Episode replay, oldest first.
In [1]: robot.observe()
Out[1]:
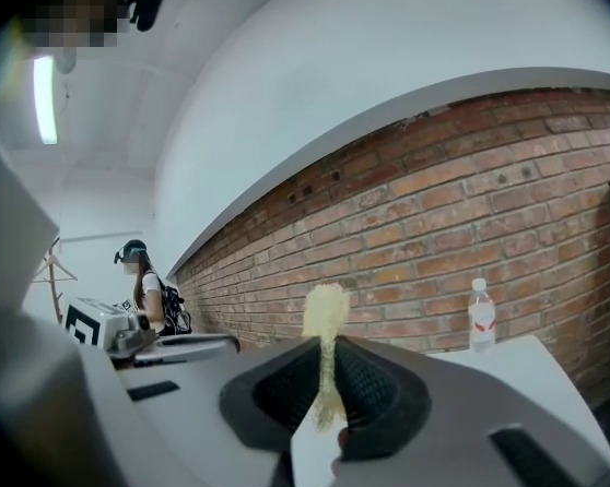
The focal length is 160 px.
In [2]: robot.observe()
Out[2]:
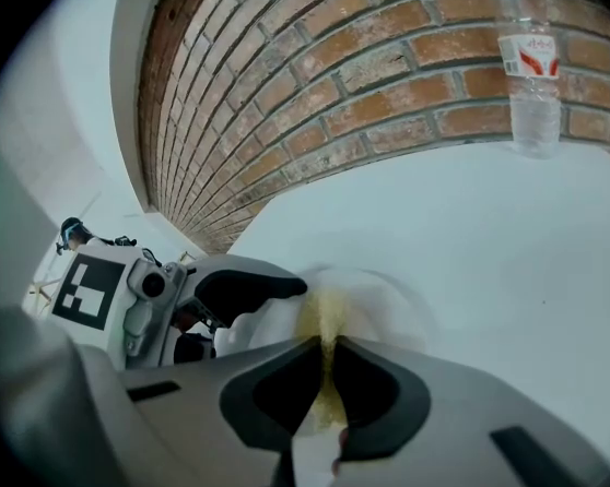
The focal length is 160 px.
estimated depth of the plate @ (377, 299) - 11.6 centimetres
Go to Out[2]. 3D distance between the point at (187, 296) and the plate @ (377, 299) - 15.3 centimetres
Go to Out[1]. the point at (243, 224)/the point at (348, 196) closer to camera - the point at (348, 196)
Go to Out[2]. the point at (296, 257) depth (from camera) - 22.5 centimetres
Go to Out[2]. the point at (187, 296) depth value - 11.8 centimetres
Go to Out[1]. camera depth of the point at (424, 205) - 36.4 centimetres
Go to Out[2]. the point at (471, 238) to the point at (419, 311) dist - 7.9 centimetres
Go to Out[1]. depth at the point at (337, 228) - 52.5 centimetres
